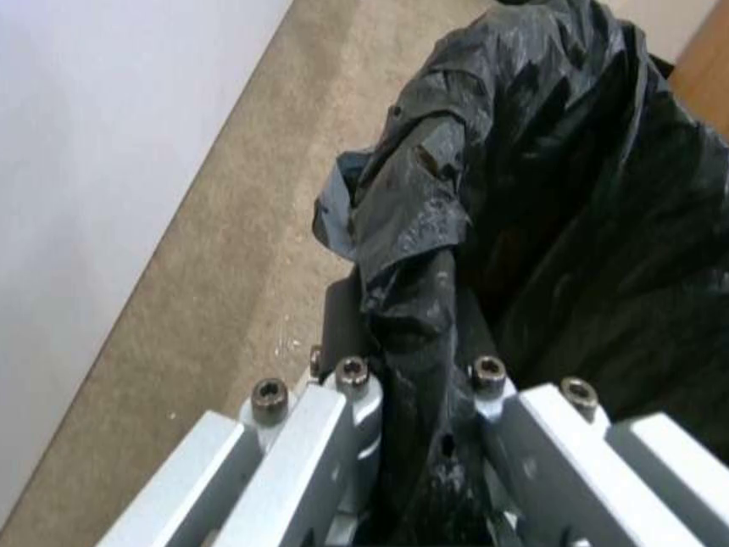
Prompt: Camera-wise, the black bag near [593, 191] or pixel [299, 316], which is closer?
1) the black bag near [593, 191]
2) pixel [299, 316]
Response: 1

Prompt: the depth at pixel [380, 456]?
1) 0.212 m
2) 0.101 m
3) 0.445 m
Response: 2

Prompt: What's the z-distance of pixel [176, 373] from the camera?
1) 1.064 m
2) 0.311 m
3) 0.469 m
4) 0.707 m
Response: 3

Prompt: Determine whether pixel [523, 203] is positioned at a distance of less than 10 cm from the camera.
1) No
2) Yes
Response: 1

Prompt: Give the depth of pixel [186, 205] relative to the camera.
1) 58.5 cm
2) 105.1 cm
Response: 1

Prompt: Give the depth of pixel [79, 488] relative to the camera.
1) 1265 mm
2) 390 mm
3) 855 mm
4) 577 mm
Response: 2

